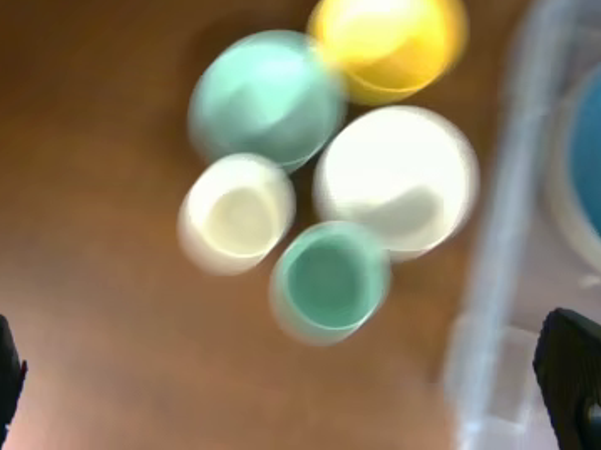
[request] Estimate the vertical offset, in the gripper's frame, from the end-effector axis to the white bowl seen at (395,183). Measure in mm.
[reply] Down 168 mm.
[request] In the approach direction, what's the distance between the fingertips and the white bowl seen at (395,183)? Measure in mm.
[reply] Around 353 mm.
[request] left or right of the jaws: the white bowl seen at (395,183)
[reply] Right.
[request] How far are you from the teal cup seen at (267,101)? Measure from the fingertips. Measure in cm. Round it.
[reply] Around 42 cm.
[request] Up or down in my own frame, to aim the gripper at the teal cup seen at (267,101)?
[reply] Down.
